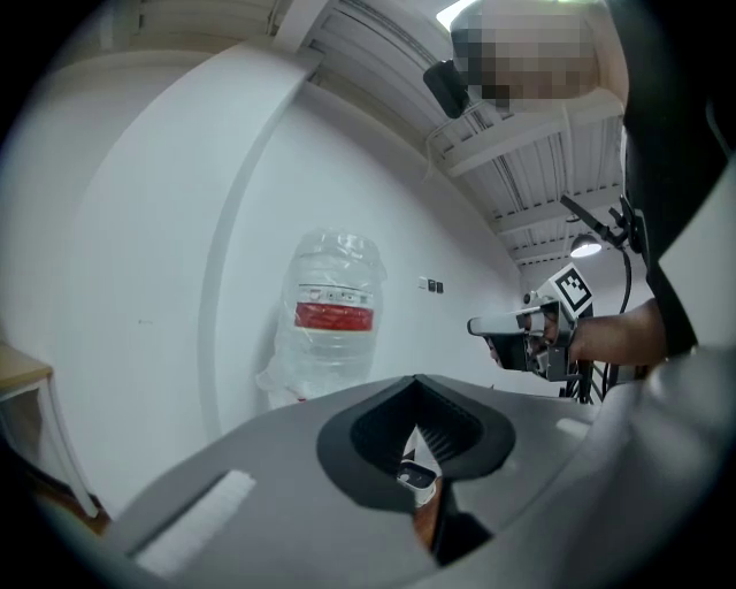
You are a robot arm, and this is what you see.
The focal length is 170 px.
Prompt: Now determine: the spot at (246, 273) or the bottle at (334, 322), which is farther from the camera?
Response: The spot at (246, 273)

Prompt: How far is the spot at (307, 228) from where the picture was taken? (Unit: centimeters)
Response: 79.8 centimetres

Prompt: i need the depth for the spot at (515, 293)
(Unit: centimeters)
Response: 362.4 centimetres

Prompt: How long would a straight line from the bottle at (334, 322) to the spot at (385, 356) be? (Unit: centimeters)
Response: 72.4 centimetres

